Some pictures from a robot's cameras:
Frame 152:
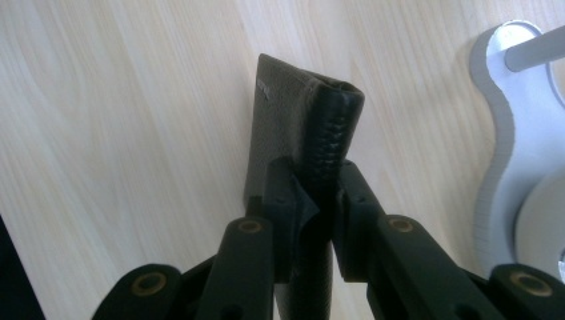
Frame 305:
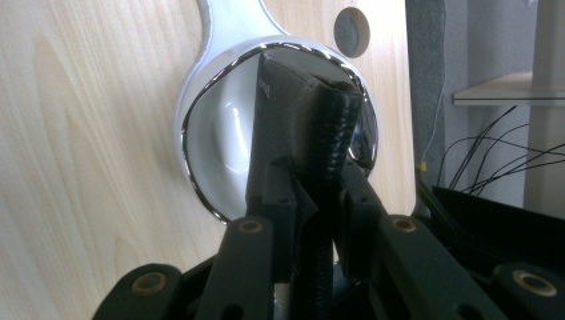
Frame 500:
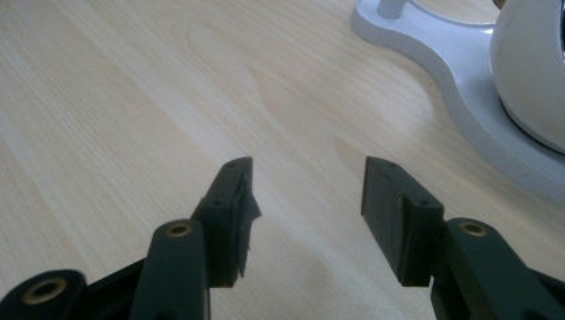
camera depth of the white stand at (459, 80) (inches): 7.8
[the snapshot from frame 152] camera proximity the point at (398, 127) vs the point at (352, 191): point at (352, 191)
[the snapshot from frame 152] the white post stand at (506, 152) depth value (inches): 8.9
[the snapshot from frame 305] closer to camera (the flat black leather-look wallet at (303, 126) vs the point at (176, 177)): flat black leather-look wallet at (303, 126)
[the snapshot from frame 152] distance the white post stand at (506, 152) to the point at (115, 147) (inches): 11.4
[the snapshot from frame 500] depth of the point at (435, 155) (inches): 7.1
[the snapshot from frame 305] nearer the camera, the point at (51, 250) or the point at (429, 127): point at (51, 250)
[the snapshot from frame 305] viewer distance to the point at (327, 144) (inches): 3.3
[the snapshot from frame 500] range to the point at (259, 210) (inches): 5.8
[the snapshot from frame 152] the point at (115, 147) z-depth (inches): 7.6
